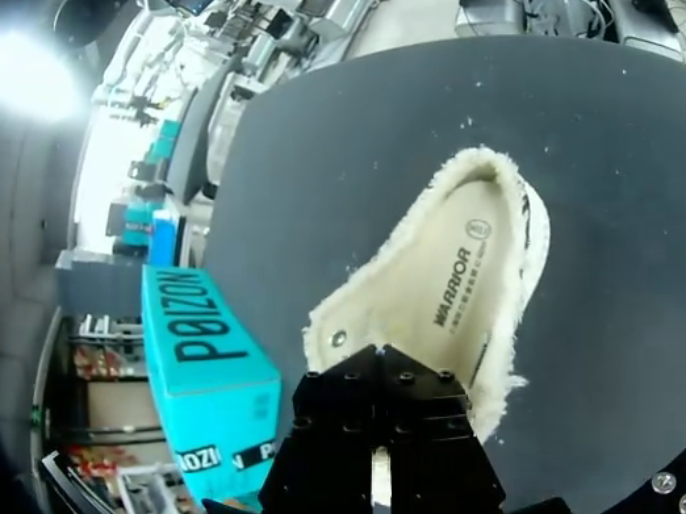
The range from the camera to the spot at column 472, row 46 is 17.6 cm.
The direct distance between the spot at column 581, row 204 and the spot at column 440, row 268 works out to 10.1 cm.
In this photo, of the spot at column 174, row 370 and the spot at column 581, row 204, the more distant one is the spot at column 174, row 370.
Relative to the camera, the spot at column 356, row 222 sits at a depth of 25.6 cm.
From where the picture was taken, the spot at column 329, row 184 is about 29.0 cm away.
